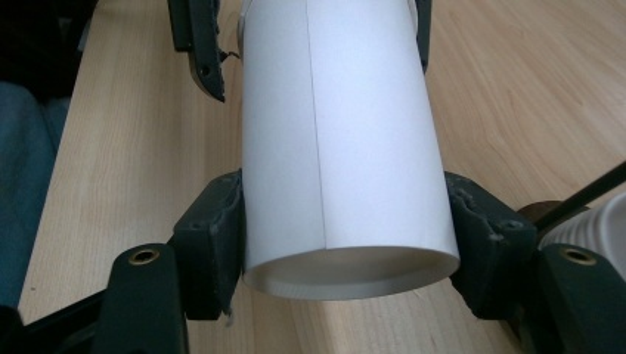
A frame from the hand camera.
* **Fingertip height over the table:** 8.6 cm
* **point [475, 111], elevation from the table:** 0.0 cm
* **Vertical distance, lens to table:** 18.5 cm
